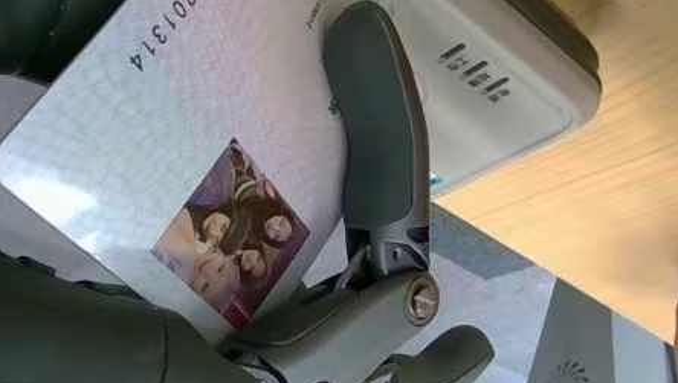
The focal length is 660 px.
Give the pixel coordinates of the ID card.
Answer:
(190, 109)

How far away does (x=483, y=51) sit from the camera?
160 mm

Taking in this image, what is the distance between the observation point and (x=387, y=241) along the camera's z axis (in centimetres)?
13.3

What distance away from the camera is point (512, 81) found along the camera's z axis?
0.547 ft

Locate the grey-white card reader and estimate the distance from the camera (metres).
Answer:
(495, 63), 0.162 metres

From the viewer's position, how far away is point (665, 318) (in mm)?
348
